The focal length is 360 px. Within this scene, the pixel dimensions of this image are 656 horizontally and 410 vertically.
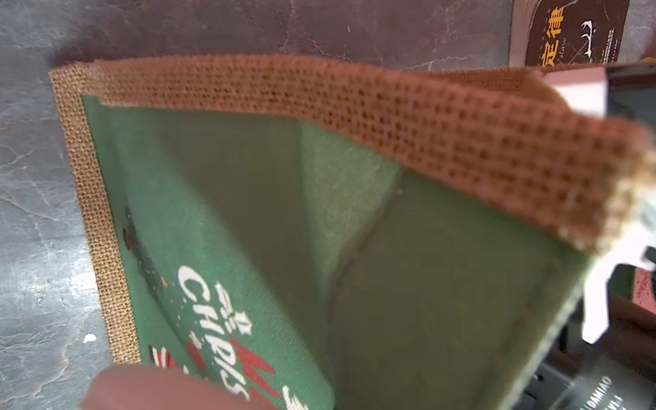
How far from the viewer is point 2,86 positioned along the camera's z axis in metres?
0.192

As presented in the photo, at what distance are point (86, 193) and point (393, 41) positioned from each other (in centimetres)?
23.2

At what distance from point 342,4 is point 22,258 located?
245mm

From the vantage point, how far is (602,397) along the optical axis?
0.454 feet

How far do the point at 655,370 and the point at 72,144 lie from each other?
29.0 centimetres

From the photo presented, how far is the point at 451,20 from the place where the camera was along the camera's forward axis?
1.013 feet

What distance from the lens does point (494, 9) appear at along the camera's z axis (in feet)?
1.079

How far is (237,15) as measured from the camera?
0.229 metres

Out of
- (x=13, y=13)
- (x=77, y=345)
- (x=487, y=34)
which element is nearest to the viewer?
(x=13, y=13)

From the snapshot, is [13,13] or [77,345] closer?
[13,13]

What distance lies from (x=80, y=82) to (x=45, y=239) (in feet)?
0.285

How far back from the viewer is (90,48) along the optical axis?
0.663 feet

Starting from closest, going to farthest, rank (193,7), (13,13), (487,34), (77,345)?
(13,13) < (193,7) < (77,345) < (487,34)

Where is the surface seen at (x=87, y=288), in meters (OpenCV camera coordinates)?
(-0.145, 0.048, 0.240)

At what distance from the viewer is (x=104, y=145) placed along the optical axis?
19.0cm

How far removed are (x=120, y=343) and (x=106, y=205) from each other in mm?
88

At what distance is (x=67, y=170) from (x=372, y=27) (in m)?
0.218

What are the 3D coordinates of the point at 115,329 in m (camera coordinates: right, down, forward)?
(-0.130, 0.072, 0.242)

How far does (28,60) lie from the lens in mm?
192

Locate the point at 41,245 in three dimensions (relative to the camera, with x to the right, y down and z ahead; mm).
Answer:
(-159, 21, 221)

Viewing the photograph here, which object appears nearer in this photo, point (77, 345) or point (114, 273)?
point (114, 273)

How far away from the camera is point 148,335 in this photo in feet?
0.712
